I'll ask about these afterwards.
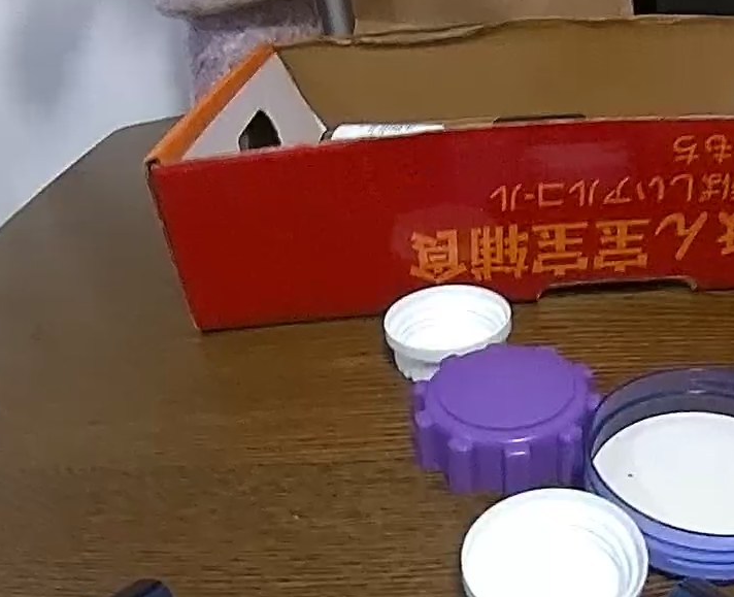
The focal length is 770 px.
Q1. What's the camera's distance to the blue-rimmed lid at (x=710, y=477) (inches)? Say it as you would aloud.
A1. Seven inches

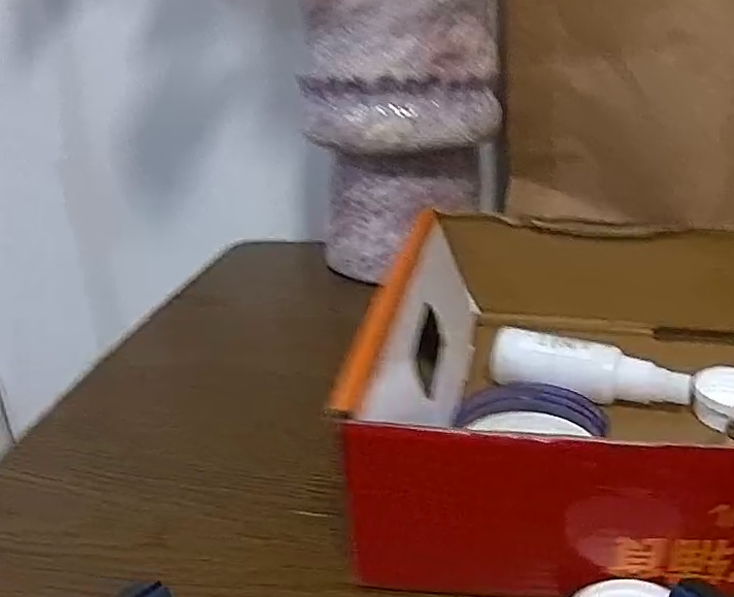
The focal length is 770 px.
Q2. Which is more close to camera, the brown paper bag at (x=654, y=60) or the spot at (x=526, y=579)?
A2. The spot at (x=526, y=579)

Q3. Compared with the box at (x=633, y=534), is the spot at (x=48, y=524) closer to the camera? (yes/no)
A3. No

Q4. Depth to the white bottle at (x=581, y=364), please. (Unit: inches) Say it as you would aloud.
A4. Fourteen inches

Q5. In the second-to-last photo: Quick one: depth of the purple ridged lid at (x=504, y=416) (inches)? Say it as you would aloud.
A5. Eight inches

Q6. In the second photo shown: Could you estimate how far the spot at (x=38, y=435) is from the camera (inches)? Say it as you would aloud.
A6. Fourteen inches

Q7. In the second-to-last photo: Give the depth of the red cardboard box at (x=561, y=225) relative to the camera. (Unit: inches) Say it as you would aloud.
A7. Ten inches

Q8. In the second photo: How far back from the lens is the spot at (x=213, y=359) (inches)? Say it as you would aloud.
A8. Seventeen inches

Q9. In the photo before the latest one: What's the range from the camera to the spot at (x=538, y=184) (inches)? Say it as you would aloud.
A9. Ten inches

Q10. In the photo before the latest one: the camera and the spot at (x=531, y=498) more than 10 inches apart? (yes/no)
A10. No

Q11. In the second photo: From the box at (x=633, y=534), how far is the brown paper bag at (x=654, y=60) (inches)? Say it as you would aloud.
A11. Fourteen inches

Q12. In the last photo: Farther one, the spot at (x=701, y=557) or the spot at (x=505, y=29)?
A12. The spot at (x=505, y=29)

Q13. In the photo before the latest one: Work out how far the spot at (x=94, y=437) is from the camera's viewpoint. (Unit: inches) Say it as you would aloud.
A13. Ten inches

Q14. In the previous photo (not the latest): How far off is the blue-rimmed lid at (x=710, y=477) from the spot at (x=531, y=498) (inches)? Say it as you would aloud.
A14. Two inches

